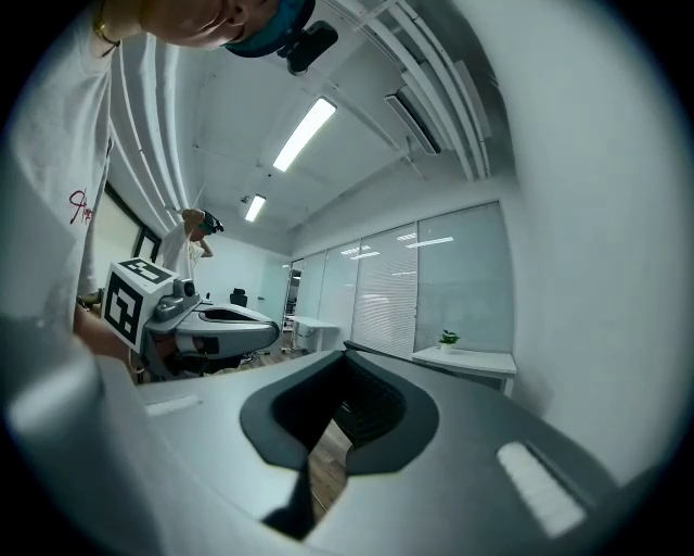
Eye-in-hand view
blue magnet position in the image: not in view
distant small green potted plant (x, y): (449,338)
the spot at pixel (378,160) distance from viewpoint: 2.6 m
